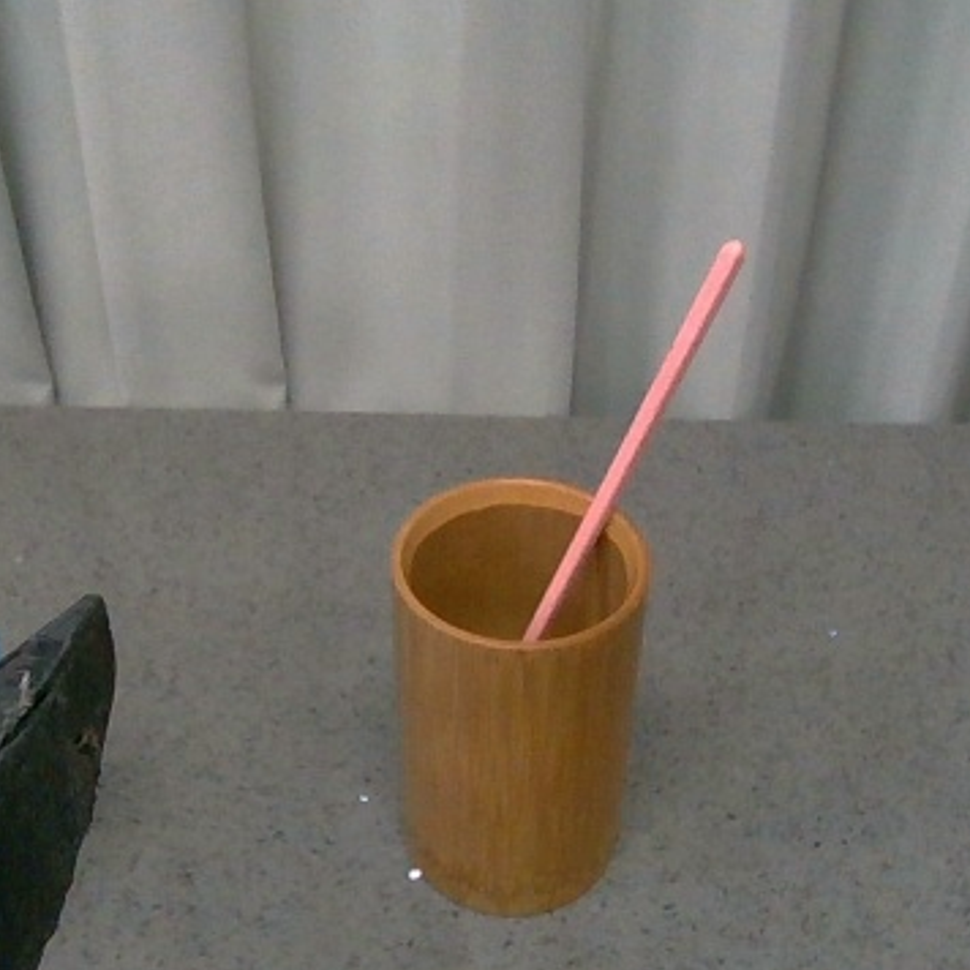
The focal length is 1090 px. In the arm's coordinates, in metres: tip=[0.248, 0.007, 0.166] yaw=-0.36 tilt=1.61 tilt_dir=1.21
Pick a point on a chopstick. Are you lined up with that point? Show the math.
Chopstick: at (638, 429)
Where the gripper would land if lowered straight down: below the picture
Offset right in the picture ≈ 0.051 m
Offset up in the picture ≈ 0.223 m
Picture right, in the arm's axes = (cos(yaw), sin(yaw)) = (cos(-0.36), sin(-0.36)) = (0.936, -0.352)
Picture up, in the arm's axes = (-sin(yaw), cos(yaw)) = (0.352, 0.936)
Move = offset right · picture right + offset up · picture up = 0.051 · (0.936, -0.352) + 0.223 · (0.352, 0.936) = (0.126, 0.191) m
Goal = tip + move = (0.248, 0.007) + (0.126, 0.191) = (0.374, 0.198) m
Length of the move = √(0.126² + 0.191²) = 0.229 m
Lined up (within 0.02 m)? 0.229 ≥ 0.02, so no
